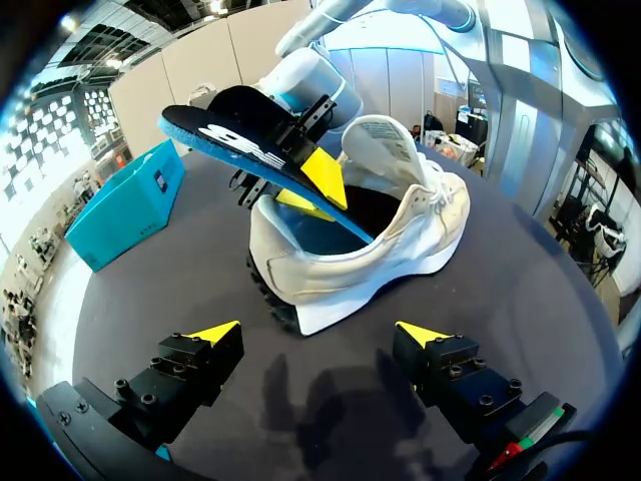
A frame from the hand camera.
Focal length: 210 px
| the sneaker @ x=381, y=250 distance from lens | 15 centimetres |
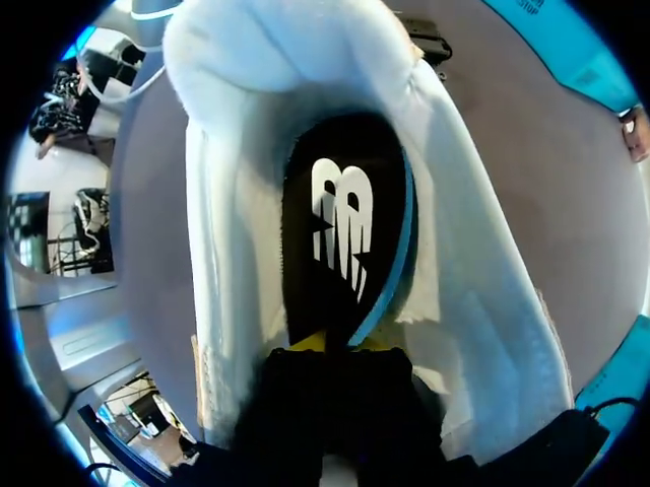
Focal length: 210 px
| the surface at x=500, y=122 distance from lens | 10 centimetres |
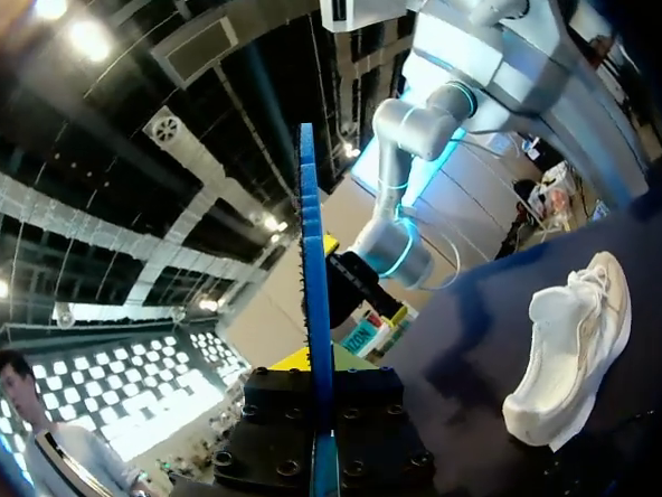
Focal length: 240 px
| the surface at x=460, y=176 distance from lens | 230 centimetres |
